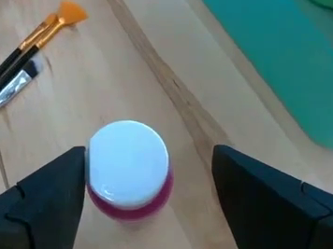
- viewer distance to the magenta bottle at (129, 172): 3.6 inches.
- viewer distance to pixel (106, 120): 7.8 inches.
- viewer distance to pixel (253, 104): 8.3 inches.
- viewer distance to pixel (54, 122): 7.7 inches.
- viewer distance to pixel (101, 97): 8.0 inches.
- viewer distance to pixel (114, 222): 6.9 inches.
